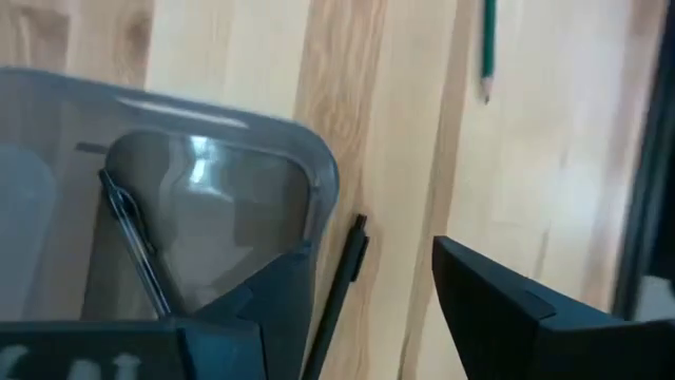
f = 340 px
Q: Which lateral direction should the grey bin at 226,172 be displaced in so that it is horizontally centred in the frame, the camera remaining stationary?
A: Right.
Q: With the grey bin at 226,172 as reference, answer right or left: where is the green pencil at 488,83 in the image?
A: Right.
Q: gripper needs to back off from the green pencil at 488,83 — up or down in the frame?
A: Down.
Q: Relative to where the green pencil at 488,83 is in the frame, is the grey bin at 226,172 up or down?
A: Down.
